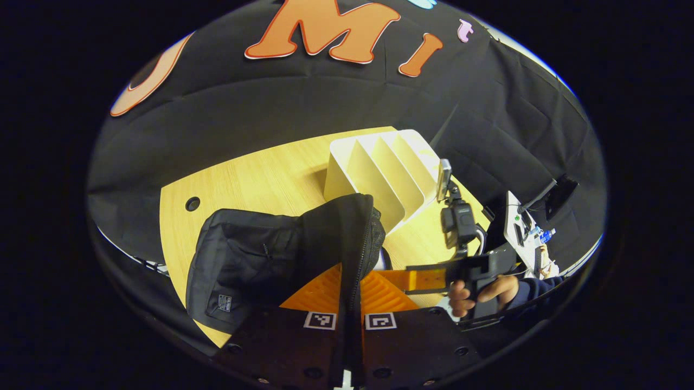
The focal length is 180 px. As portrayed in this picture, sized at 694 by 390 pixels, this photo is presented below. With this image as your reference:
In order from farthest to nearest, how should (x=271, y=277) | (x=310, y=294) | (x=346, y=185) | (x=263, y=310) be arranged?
(x=346, y=185) → (x=271, y=277) → (x=310, y=294) → (x=263, y=310)

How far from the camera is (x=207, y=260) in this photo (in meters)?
0.239

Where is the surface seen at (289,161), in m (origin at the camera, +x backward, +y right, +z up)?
(-0.571, -0.195, 0.146)

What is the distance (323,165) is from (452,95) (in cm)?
93.4

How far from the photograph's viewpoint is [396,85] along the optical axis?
0.535 m

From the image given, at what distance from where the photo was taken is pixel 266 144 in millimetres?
564

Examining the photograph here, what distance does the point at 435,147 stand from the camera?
1.039 metres

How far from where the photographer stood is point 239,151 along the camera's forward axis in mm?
515

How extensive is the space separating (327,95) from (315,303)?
0.610 meters

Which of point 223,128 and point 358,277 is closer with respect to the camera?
point 358,277

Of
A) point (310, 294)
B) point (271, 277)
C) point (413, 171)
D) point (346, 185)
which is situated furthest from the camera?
point (413, 171)

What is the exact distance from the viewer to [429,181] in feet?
1.528

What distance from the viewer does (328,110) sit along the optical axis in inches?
21.96

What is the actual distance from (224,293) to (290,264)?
0.516 ft

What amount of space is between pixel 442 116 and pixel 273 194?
1103 mm

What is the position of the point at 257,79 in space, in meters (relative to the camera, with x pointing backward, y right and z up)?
(-0.296, -0.224, 0.344)

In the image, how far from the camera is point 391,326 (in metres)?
0.055

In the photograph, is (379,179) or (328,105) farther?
(328,105)

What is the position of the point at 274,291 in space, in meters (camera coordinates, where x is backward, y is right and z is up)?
(-0.266, -0.136, -0.200)

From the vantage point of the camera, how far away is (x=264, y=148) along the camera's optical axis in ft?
1.905

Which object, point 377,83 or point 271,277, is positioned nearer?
point 271,277

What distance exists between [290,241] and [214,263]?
0.569ft

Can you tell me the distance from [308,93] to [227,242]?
0.515 metres
